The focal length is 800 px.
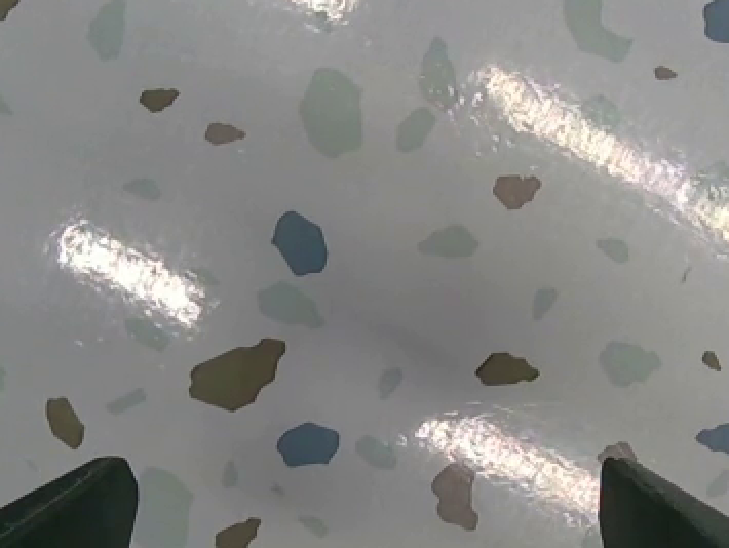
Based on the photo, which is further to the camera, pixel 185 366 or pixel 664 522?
pixel 185 366

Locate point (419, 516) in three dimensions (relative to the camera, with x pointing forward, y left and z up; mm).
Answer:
(205, -15, -63)

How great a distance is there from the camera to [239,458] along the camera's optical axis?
0.203 metres

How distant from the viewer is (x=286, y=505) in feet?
0.672

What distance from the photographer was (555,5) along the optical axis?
0.185 metres

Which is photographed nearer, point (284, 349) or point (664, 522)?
point (664, 522)

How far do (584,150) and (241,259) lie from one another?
8.6cm

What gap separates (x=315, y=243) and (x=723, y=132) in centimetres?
10.1

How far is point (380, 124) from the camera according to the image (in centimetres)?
19.0

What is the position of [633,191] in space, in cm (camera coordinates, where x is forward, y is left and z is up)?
(19.1, -6.5, 2.0)

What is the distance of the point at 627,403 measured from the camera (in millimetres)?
199

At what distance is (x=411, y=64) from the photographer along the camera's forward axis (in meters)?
0.188

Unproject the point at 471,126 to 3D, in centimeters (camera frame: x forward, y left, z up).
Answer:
(19.0, -2.5, 3.4)

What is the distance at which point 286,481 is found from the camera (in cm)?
20.4

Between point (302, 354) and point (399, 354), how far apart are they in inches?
0.94

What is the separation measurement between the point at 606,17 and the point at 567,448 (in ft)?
0.343

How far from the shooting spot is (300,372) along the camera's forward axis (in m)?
0.199

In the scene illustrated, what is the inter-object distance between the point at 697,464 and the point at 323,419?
0.098m

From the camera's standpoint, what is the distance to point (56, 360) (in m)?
0.200

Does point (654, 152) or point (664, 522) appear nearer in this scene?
point (664, 522)

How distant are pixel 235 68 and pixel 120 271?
0.055 meters
